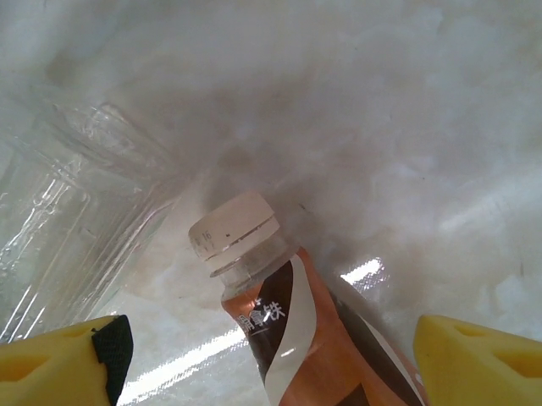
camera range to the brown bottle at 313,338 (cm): 10.8
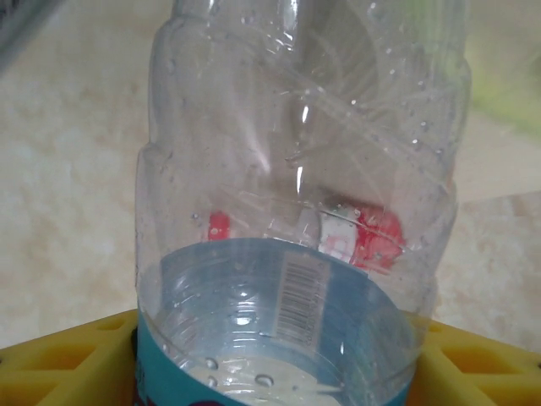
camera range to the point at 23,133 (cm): 31.6
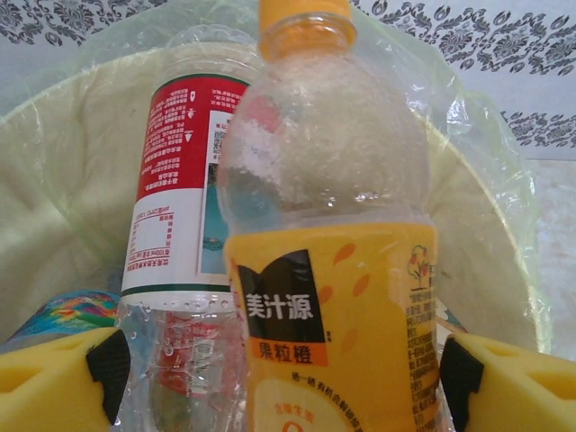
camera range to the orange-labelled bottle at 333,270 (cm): 7.4
